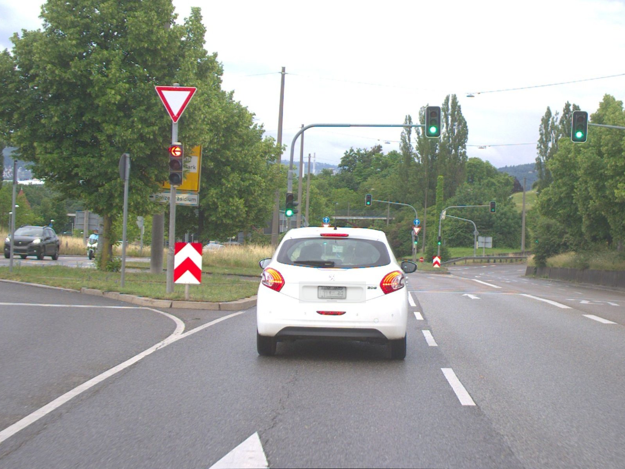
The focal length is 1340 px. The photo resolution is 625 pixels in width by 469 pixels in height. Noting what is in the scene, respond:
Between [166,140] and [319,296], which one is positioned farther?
[166,140]

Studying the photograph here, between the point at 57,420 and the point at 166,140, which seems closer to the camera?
the point at 57,420

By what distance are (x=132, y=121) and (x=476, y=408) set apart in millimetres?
27447

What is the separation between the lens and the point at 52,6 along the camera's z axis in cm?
3683

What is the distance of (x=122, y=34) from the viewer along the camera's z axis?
38.1 meters

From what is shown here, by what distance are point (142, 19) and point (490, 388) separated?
2655 centimetres

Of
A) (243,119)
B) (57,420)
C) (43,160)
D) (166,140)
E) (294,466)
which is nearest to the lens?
(294,466)

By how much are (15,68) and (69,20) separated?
7.69ft

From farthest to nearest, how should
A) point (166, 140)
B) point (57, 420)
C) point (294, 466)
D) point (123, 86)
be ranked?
point (166, 140) > point (123, 86) > point (57, 420) > point (294, 466)

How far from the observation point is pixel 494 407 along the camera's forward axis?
11.2 m

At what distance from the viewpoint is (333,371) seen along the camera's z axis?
13946 millimetres

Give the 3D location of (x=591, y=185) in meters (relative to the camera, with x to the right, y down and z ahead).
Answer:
(15.21, -2.63, 72.84)

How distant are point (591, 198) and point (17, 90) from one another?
137 feet

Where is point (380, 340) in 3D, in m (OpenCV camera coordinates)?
(0.71, 1.09, 13.91)

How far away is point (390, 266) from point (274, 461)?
5.75 metres

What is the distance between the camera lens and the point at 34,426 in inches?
381

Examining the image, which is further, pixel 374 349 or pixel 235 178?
pixel 235 178

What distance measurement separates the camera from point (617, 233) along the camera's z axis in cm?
7348

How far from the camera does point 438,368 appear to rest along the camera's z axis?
1441cm

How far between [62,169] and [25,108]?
2.39 m

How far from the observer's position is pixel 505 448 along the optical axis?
9.12m

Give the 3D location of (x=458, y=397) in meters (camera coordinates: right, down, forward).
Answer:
(1.29, 1.43, 11.83)

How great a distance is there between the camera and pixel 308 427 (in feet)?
33.0
